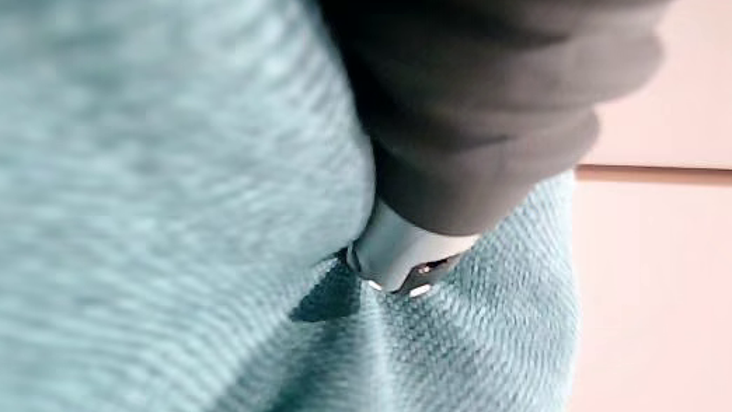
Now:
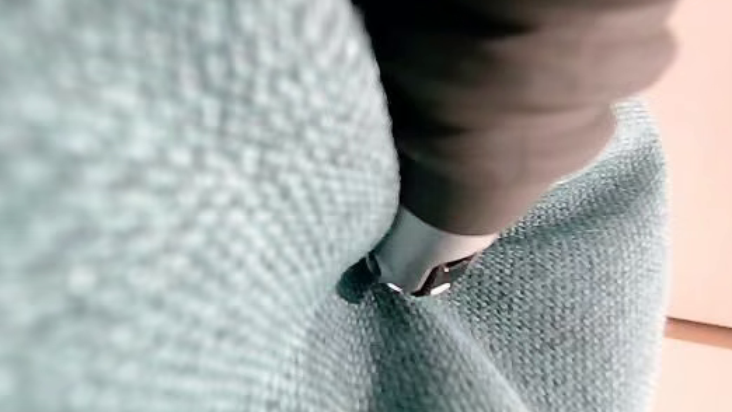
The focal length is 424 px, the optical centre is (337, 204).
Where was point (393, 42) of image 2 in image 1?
moved
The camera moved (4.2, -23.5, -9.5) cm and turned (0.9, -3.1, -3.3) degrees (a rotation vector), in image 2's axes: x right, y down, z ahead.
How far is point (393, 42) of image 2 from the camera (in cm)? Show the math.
In image 1: it moved, so can't triangulate
Depth by eye: about 6.4 cm
